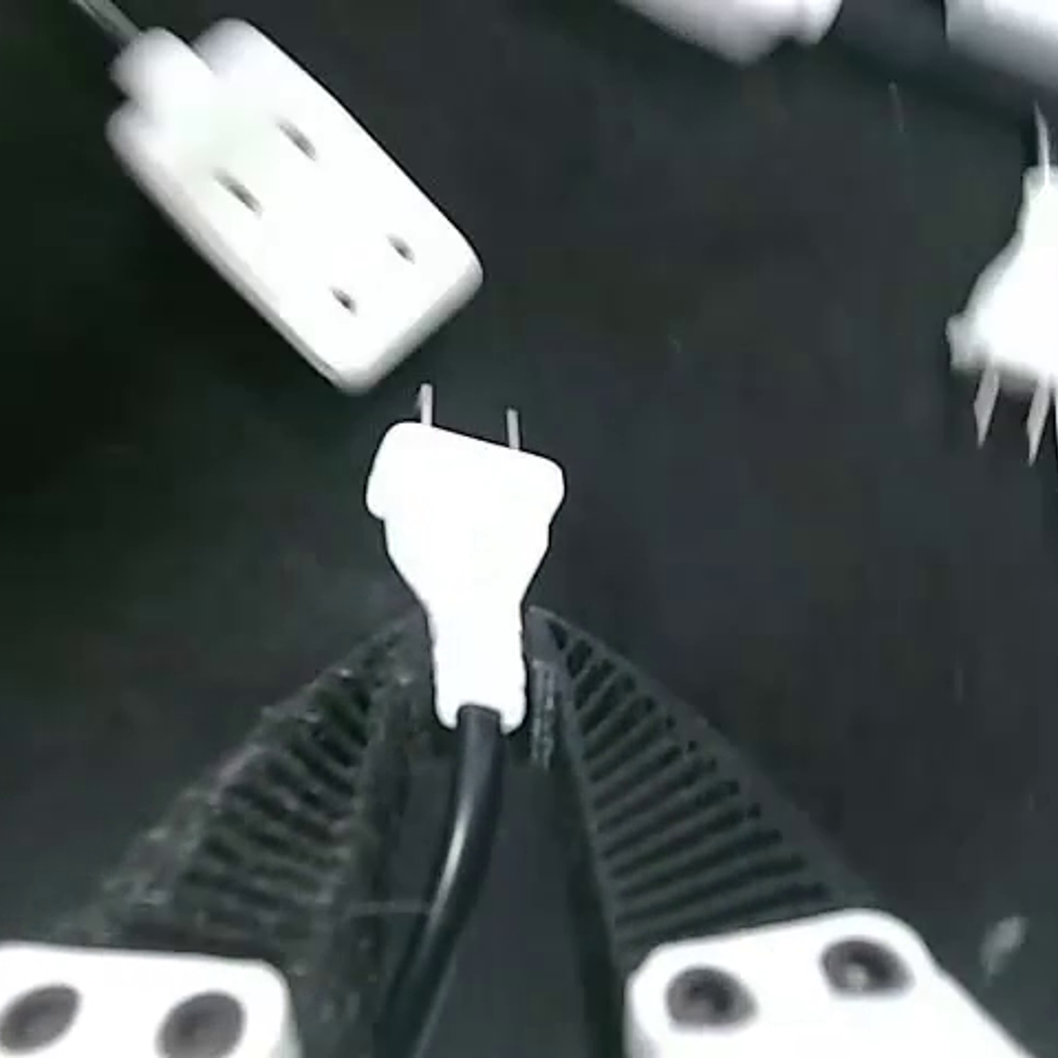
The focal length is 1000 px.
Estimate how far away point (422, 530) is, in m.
0.12
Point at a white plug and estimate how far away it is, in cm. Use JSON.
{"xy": [466, 505], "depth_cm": 12.2}
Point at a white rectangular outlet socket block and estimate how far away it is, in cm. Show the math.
Pixel: (261, 166)
Edge pixels: (134, 41), (427, 334)
Size in pixels = √((427 - 134)² + (334 - 41)²) = 414 px
True size ≈ 6.7 cm
Distance = focal length · true size / size in pixels = 1000 · 6.7 / 414 = 16.2 cm
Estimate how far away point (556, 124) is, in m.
0.18
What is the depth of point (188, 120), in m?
0.15
